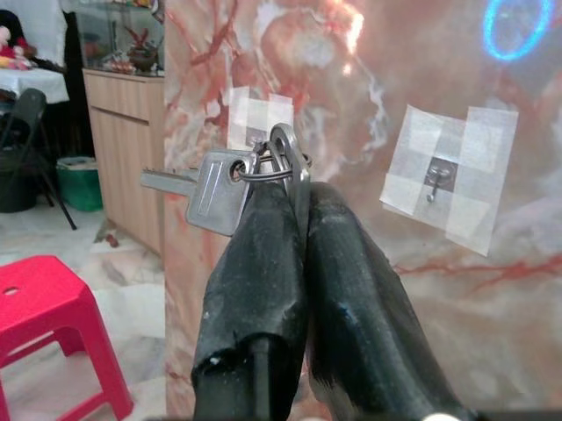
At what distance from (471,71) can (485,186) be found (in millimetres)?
89

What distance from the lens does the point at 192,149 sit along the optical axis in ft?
1.693

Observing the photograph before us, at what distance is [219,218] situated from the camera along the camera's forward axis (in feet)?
0.358

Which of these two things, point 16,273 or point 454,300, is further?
point 16,273

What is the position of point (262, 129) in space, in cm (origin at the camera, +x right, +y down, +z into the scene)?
(-2.0, -9.0, 41.7)

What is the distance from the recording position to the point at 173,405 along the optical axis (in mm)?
699

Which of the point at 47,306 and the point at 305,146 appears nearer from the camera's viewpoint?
the point at 305,146

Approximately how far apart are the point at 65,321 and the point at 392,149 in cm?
84.6

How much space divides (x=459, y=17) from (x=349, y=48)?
9.6cm

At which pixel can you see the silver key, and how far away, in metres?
(212, 186), 0.110 metres

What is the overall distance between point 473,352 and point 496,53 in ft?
0.778

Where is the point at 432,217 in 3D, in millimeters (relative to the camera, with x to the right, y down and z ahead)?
(131, 10, 301)

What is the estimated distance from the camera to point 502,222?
267 millimetres

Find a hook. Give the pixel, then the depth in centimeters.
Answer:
(436, 180), 29.6 centimeters

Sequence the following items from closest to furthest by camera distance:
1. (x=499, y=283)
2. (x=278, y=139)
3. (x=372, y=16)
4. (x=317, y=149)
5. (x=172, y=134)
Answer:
(x=278, y=139), (x=499, y=283), (x=372, y=16), (x=317, y=149), (x=172, y=134)

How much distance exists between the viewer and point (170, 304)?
63.8 cm

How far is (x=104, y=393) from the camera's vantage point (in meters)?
0.908

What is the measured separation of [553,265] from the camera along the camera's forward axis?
0.250 meters

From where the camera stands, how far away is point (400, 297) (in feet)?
0.206
